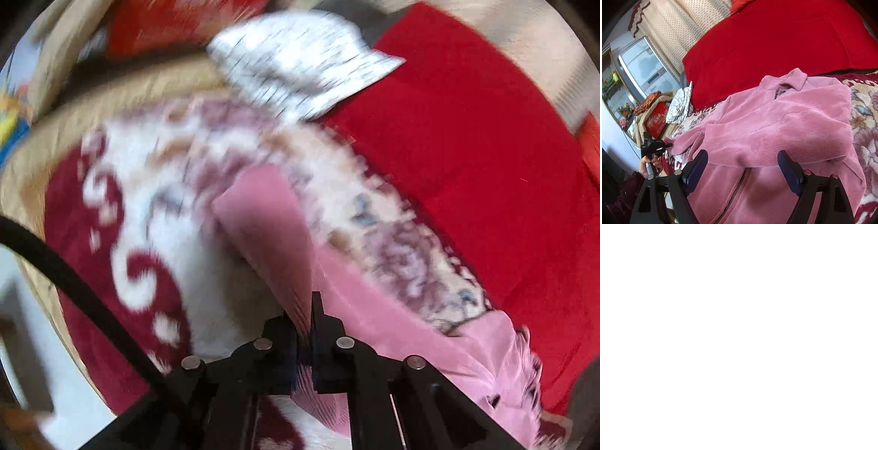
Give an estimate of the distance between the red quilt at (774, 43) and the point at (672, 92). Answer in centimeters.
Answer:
103 centimeters.
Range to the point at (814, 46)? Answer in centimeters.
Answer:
26 centimeters.
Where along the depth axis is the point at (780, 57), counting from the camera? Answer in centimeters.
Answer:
36 centimeters.
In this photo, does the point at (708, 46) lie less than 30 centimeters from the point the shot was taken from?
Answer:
Nope.
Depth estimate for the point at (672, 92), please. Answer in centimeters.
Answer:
90 centimeters.
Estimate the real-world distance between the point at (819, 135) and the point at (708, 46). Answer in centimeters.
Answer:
77 centimeters.
